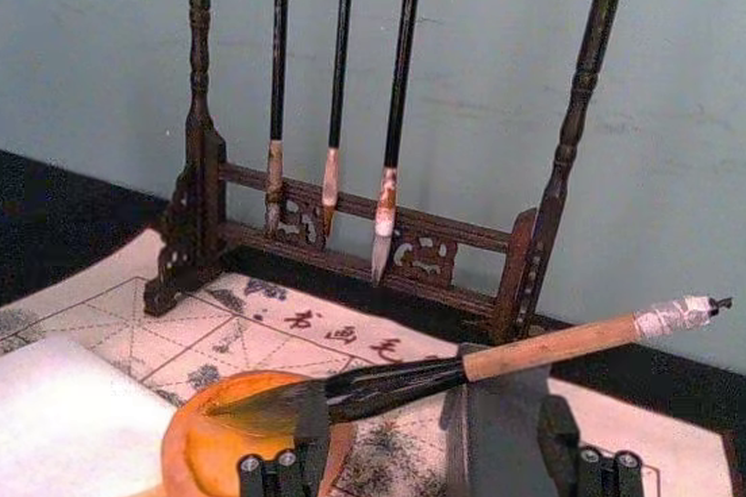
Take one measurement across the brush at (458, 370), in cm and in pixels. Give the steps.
Physical span ≈ 24.6 cm
Edge pixels: (226, 424), (717, 312)
Apparent span = √((717 - 226)² + (424 - 312)²) = 504 px
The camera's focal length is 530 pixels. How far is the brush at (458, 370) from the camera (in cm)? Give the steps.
Depth = focal length · physical span / apparent span = 530 · 24.6 / 504 = 25.9 cm
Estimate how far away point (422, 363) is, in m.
0.271
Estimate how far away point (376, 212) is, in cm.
33.7
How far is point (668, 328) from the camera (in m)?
0.235
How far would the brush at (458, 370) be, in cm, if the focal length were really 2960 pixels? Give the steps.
Depth = focal length · physical span / apparent span = 2960 · 24.6 / 504 = 144.5 cm
